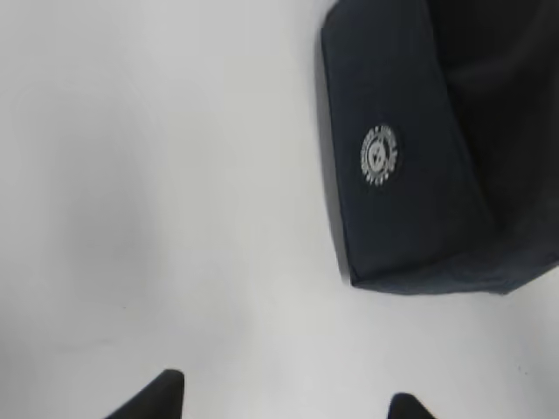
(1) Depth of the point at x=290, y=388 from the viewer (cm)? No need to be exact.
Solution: about 29 centimeters
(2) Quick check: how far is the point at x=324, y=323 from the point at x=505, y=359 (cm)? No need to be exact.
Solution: about 14 centimeters
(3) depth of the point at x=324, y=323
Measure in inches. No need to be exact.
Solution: about 12 inches
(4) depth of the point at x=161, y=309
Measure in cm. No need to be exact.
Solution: about 29 centimeters
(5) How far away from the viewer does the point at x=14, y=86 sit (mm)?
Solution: about 313 millimeters
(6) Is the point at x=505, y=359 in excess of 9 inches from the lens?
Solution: yes
